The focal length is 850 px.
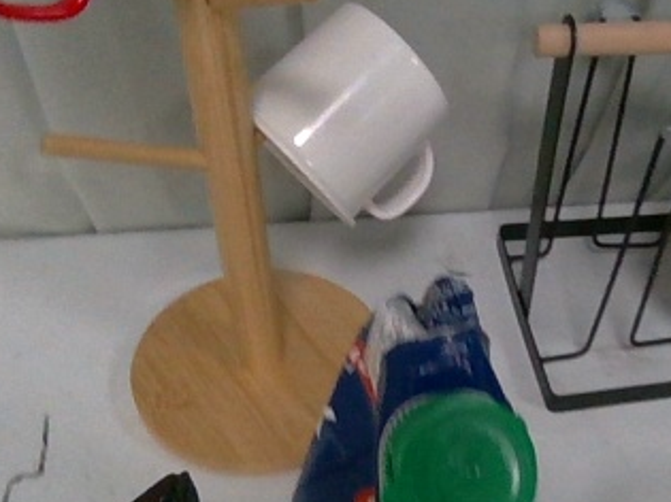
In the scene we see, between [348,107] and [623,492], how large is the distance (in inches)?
8.55

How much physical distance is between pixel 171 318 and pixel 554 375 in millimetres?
201

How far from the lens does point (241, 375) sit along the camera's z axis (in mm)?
424

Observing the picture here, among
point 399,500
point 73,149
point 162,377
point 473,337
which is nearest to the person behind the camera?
point 399,500

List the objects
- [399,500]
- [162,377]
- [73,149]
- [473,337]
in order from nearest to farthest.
[399,500] < [473,337] < [73,149] < [162,377]

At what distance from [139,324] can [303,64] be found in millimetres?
193

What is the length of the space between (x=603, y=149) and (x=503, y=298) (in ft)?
0.327

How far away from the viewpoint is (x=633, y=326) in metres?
0.452

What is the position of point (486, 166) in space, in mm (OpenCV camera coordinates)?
(88, -49, 491)

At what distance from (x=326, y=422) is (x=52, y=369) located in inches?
9.56

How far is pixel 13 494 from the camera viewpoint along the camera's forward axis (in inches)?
15.72

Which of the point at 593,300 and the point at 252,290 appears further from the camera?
the point at 593,300

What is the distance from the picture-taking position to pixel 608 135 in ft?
1.459

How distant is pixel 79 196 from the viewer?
486 millimetres

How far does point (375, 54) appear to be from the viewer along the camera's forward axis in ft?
1.120

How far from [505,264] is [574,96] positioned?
0.112 metres

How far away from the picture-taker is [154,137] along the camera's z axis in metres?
0.450

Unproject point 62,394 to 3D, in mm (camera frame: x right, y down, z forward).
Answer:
(-134, 72, 440)

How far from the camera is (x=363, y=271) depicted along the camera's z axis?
49.4cm

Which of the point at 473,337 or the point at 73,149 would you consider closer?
the point at 473,337

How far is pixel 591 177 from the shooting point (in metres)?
0.476

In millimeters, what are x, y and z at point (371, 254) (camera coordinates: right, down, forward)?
(23, 2, 505)

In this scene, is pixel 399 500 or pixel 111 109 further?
pixel 111 109
